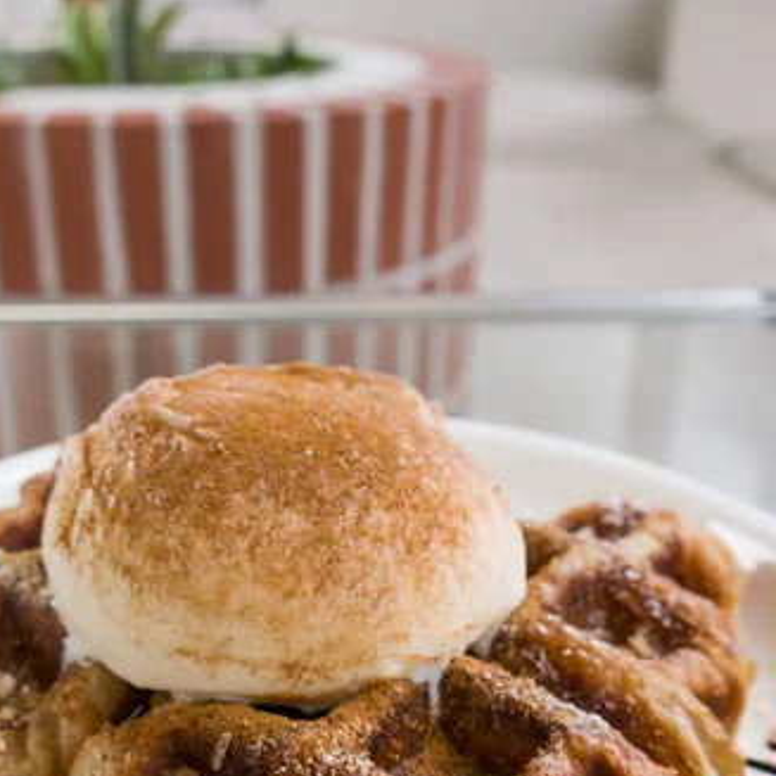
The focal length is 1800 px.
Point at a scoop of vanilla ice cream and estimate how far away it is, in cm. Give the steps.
Location: (276, 537)
Opposite edges: (48, 532), (523, 546)
Apparent size = √((523 − 48)² + (546 − 532)²) = 475 px
Real size ≈ 6.7 cm
Distance = focal length × real size ÷ apparent size = 1800 × 6.7 ÷ 475 = 25.4 cm
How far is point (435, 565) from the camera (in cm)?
25.5
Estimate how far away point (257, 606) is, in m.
0.248
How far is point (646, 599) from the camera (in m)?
0.289
